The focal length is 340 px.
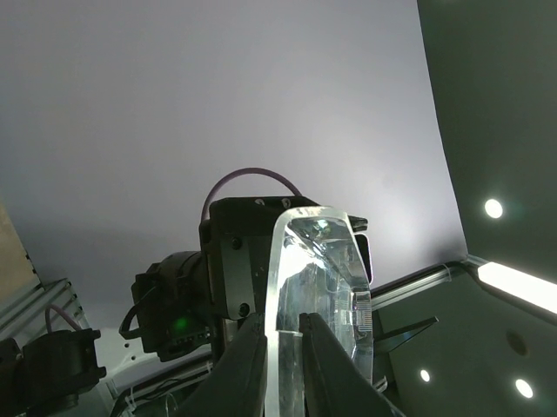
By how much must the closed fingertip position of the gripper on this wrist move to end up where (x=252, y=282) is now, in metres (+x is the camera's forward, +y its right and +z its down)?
(0.110, -0.018, 0.011)

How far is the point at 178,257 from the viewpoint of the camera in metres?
0.29

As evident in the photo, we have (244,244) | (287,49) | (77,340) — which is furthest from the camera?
(287,49)

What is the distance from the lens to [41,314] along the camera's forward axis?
592 millimetres

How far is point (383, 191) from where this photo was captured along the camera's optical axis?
827mm

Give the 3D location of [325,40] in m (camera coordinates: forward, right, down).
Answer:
(0.742, 0.101, -0.372)

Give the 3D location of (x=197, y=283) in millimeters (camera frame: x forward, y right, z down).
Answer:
(238, -58, 52)

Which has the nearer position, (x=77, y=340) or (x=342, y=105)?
(x=77, y=340)

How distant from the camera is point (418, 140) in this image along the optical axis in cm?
82.9

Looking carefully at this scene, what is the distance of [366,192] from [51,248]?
2.271 feet

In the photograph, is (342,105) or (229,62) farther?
(342,105)

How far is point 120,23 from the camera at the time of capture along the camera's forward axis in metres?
0.65

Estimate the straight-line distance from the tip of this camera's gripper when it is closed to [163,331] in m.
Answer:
0.24

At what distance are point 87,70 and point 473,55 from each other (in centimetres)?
78.1

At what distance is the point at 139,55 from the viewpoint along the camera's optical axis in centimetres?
66.1

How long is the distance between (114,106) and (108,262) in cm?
32.0

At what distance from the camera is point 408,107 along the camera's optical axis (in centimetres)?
81.2

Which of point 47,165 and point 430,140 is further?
point 430,140

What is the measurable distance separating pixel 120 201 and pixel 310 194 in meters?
0.41

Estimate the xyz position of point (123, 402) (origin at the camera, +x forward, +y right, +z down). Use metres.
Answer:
(0.725, -0.337, 0.417)

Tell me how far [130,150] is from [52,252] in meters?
0.26

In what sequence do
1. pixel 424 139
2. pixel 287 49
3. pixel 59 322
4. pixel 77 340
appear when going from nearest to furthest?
pixel 77 340 → pixel 59 322 → pixel 287 49 → pixel 424 139

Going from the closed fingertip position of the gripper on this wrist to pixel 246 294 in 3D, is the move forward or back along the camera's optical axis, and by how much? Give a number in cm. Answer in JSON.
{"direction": "forward", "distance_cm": 10.6}

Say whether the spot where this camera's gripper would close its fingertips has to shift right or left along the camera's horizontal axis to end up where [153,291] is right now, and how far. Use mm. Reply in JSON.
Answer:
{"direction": "left", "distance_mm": 114}

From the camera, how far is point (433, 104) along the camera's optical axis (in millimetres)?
827

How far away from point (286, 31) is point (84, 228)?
1.926 ft

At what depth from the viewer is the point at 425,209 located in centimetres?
86.0
